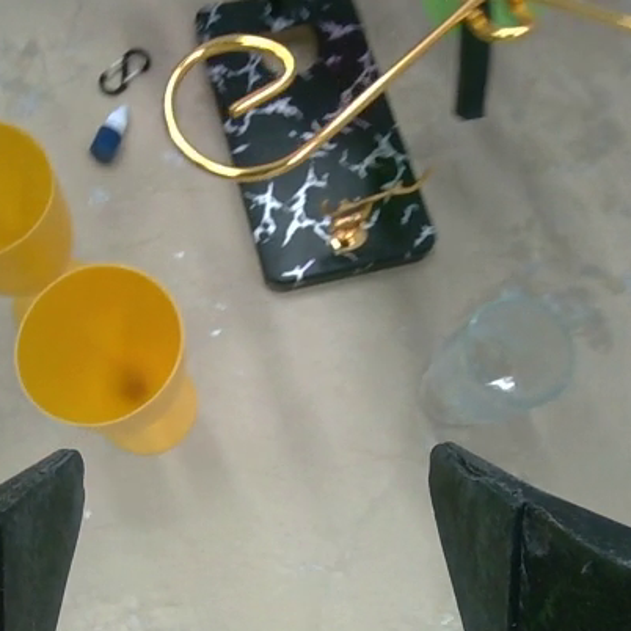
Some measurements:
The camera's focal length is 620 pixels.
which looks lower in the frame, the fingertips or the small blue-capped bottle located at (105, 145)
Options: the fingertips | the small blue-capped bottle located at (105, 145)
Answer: the fingertips
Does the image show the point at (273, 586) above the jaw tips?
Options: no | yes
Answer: no
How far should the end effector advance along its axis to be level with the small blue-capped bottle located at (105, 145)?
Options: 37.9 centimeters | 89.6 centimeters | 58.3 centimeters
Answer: 37.9 centimeters
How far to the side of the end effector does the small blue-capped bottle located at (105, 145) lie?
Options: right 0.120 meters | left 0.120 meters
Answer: left 0.120 meters
